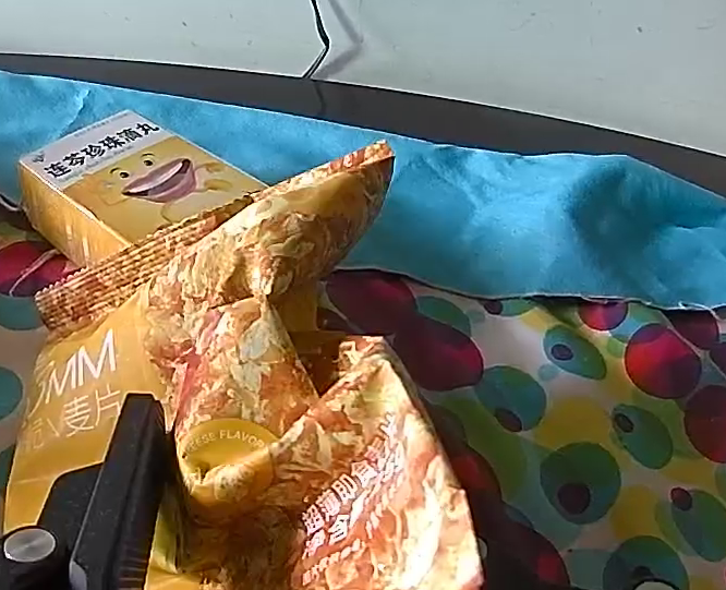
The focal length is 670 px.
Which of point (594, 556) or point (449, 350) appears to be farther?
point (449, 350)

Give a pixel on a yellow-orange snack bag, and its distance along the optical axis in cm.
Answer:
(277, 437), 9.5 cm

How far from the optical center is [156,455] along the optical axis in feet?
0.316

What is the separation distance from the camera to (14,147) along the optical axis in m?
0.256

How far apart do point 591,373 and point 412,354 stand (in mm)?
59

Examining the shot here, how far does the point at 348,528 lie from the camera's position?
82 mm

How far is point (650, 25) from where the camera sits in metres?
0.309

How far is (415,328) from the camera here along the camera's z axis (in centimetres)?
21.1

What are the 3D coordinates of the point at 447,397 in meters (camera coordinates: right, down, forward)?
(0.025, 0.029, 0.192)

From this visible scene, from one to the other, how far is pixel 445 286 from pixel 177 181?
95 mm

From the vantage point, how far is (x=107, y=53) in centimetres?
33.9

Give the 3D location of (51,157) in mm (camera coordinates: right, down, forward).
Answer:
(-103, -46, 203)

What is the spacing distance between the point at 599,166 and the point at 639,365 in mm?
87

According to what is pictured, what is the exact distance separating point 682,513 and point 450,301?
0.337 ft

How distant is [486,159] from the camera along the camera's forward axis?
276 millimetres

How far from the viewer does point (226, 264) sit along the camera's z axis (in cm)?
12.0

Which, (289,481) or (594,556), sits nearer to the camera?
(289,481)

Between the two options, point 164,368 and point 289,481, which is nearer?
point 289,481
